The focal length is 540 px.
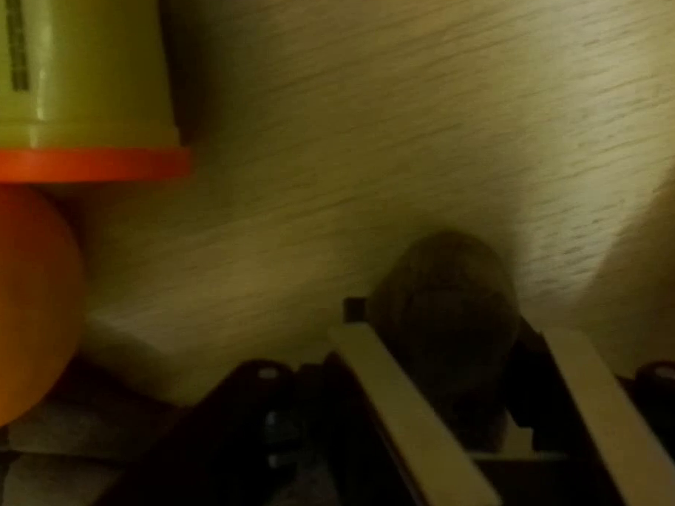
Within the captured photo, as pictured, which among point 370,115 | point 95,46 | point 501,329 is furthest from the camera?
point 370,115

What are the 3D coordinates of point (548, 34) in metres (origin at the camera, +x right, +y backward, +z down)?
(0.059, -0.152, -0.061)

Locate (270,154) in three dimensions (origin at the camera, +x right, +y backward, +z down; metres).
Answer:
(-0.020, -0.166, -0.030)

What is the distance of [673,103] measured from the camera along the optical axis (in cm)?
15.8

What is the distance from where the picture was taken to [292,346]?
189 mm

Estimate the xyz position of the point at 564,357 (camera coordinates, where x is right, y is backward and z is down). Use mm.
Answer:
(54, -130, 25)

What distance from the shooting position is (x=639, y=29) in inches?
5.96

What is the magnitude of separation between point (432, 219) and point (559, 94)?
5.1 cm

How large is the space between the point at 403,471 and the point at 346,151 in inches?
4.17

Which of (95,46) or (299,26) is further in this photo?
(299,26)

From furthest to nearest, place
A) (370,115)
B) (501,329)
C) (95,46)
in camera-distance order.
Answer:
(370,115)
(501,329)
(95,46)

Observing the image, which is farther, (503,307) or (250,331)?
(250,331)

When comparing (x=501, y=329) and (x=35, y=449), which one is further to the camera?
(x=35, y=449)

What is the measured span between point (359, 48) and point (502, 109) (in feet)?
0.15

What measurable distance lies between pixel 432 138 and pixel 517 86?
0.091 ft

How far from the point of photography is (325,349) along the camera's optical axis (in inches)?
7.45

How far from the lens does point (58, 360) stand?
146 mm

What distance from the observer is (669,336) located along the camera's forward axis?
184 millimetres

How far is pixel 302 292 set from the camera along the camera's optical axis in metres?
0.18

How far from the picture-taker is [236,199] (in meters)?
0.17

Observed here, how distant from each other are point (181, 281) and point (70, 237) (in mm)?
40

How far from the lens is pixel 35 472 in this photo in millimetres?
172

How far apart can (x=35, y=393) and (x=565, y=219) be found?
16.1cm
